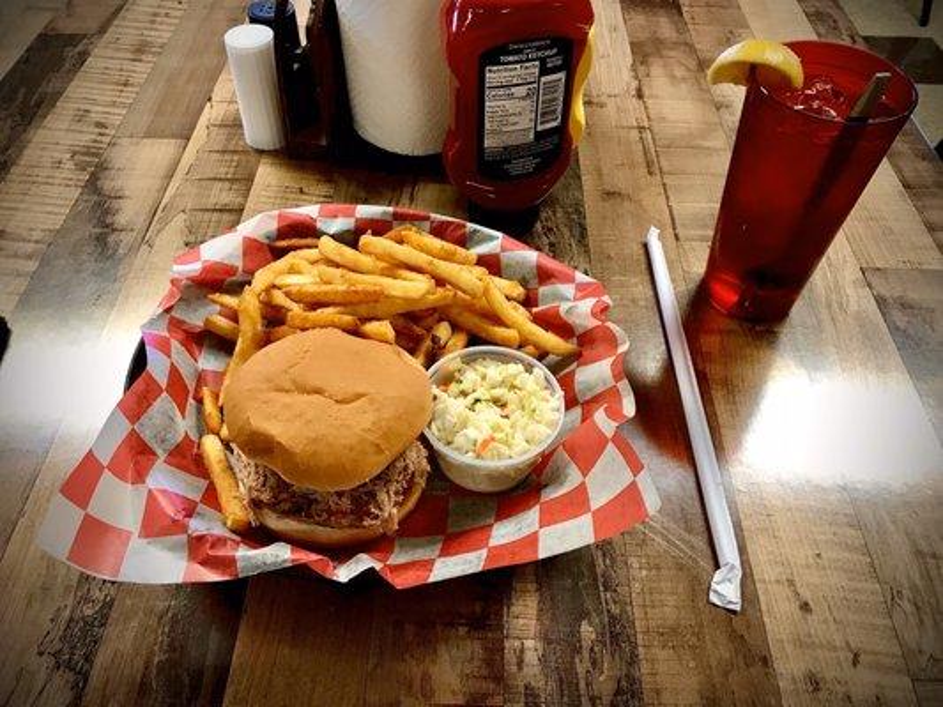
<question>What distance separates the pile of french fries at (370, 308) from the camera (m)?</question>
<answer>0.547 metres.</answer>
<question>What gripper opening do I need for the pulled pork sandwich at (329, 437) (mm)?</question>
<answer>106 millimetres.</answer>
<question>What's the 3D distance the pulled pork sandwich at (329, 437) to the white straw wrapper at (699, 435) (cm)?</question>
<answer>19.9 centimetres.</answer>
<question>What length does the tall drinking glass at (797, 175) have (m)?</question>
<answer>0.161 metres.</answer>
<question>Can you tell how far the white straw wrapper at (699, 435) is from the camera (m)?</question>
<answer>0.527 metres.</answer>
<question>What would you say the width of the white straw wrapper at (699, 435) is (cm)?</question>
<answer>1.1 centimetres.</answer>
